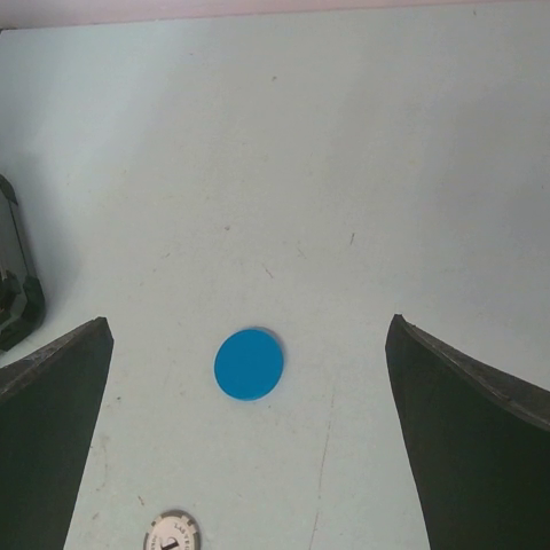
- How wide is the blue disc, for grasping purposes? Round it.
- ~5 cm
